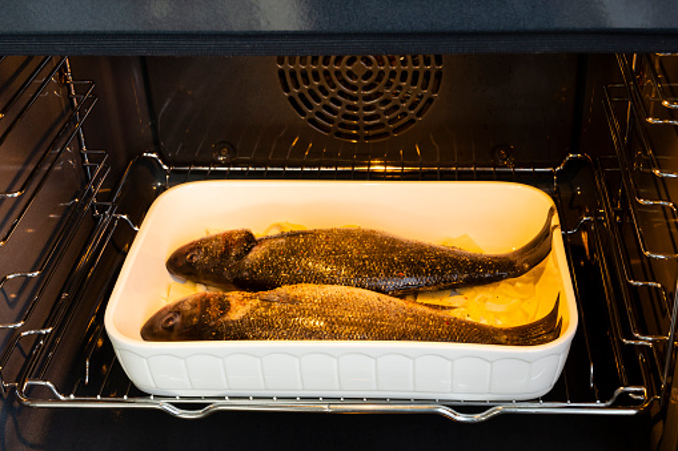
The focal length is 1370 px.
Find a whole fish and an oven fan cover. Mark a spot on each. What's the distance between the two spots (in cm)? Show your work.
Whole fish: at (329, 319), depth ≈ 113.3 cm
Oven fan cover: at (361, 92), depth ≈ 127.1 cm
Gap in the image plane ≈ 20.4 cm
Depth gap = 127.1 - 113.3 = 13.8 cm
Total distance = sqrt(gap in the image plane^2 + depth gap^2) = sqrt(20.4^2 + 13.8^2) = 24.6 cm
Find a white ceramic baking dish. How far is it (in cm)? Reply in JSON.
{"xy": [337, 361], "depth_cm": 108.2}
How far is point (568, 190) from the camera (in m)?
1.308
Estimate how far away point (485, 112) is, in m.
1.282
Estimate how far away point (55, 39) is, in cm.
90.2
